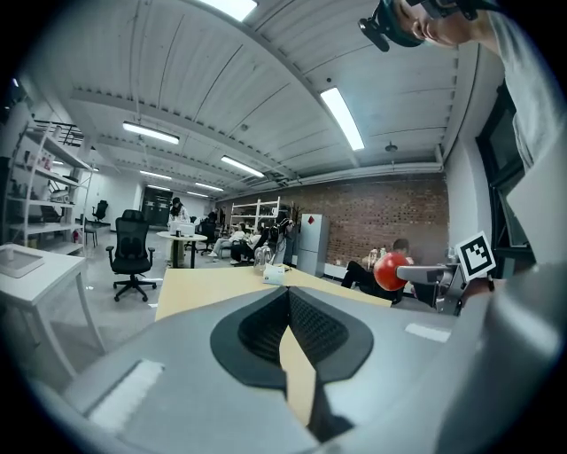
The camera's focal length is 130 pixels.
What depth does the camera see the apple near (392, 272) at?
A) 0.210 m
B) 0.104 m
A
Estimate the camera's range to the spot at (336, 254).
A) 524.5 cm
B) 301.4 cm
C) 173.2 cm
B
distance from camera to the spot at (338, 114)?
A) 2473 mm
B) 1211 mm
B
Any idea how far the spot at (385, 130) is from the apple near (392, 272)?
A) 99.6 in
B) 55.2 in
A
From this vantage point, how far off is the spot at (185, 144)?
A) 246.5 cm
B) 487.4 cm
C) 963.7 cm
A
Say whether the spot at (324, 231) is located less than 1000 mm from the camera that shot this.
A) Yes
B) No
B
